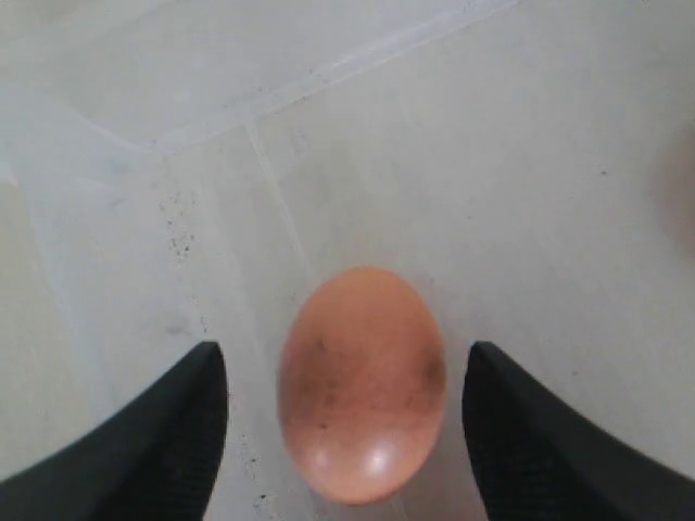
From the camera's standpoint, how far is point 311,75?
0.597 feet

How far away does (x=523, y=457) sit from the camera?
8.7cm

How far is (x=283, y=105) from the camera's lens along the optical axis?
0.182 m

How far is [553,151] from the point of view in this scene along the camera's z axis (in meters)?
0.171

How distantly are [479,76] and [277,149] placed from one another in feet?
0.233

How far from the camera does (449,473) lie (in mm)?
160

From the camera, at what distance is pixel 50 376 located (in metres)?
0.179

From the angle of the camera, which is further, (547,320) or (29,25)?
(29,25)

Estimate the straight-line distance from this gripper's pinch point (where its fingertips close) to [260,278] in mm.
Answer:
64

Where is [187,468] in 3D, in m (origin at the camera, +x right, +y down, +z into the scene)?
(-0.028, 0.041, 0.096)

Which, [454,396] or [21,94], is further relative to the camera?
[21,94]

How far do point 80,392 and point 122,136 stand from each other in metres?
0.087

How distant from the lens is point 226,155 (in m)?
0.182

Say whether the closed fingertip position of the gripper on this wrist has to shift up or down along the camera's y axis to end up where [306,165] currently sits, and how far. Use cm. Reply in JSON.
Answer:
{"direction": "up", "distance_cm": 5.6}

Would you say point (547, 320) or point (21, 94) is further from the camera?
point (21, 94)

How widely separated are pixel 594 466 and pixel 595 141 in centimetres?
12.3

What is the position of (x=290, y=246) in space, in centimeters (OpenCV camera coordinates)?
(-1.8, 0.3, 17.5)

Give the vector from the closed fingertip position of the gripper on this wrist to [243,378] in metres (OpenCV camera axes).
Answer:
(-0.032, 0.013, 0.050)

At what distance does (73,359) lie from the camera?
0.180 m

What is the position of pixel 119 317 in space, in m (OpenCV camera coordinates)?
(-0.075, 0.027, 0.179)

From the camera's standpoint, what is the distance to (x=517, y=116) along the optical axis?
6.84 inches

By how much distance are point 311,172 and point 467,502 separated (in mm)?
112

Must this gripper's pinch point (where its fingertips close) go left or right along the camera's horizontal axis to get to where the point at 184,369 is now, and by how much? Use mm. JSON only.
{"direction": "left", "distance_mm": 30}

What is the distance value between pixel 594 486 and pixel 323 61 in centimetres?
15.1

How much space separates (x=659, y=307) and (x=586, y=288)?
21 mm
